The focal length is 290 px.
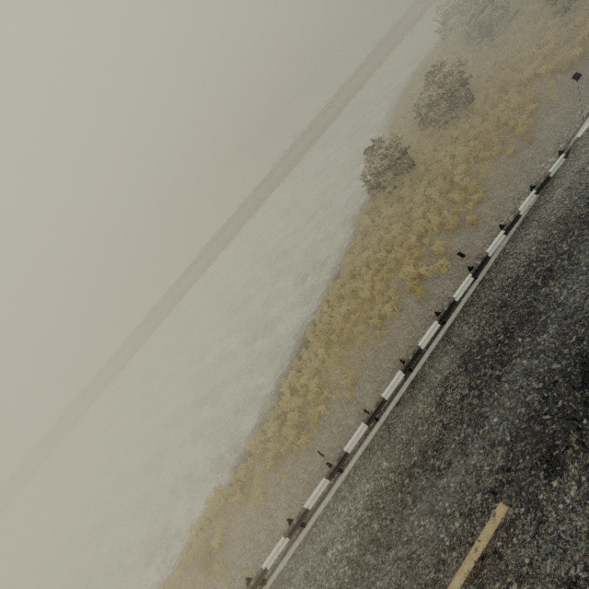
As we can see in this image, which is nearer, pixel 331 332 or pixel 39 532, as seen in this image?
pixel 331 332

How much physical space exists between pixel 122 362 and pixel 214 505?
1065 inches

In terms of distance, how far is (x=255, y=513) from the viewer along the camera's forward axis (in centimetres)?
1092

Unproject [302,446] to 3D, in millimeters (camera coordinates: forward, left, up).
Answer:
(11070, -294, -5725)

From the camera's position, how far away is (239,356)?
19078 mm

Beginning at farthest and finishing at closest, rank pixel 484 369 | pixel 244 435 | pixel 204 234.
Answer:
pixel 204 234, pixel 244 435, pixel 484 369

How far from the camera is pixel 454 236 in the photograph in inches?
490

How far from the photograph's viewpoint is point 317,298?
55.0 ft

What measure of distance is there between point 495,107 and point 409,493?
62.4 ft

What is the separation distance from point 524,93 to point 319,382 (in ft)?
58.7

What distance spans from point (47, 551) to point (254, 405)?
20.8 m

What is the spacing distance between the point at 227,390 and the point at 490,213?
16040mm

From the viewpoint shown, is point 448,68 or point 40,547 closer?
point 448,68

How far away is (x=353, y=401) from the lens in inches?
431

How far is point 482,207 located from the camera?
12359 millimetres

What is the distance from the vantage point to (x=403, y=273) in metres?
12.4

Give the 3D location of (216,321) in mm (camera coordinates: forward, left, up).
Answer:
(24812, 6552, -2287)

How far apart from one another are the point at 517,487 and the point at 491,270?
657 cm

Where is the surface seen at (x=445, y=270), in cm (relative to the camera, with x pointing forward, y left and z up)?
(1158, -595, 96)

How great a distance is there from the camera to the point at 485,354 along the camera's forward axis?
28.5ft

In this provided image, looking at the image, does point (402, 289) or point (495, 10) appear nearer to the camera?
point (402, 289)

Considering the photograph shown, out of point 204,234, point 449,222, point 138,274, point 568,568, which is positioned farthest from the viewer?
point 138,274
